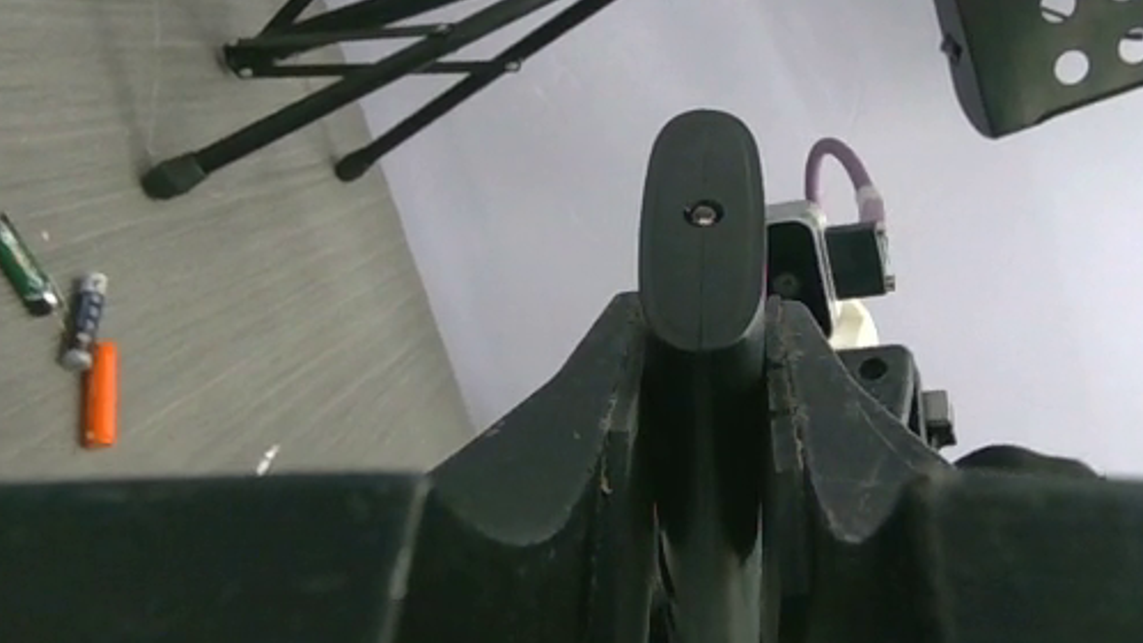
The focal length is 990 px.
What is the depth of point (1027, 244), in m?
0.82
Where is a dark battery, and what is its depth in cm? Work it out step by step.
Position in the image: (86, 304)
Edges: (73, 370), (94, 274)
Span in the image = √((94 − 73)² + (370 − 274)²) = 98 px
Physical span ≈ 4.1 cm
Depth = focal length × physical span / span in the image = 990 × 4.1 / 98 = 41.4 cm
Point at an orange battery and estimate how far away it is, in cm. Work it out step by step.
Position in the image: (99, 384)
Edges: (100, 343), (100, 446)
Span in the image = 446 − 343 = 103 px
Physical span ≈ 4.2 cm
Depth = focal length × physical span / span in the image = 990 × 4.2 / 103 = 40.4 cm
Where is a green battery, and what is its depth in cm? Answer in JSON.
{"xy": [12, 253], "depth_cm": 37.6}
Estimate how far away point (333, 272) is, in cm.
64.6
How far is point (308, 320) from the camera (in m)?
0.59
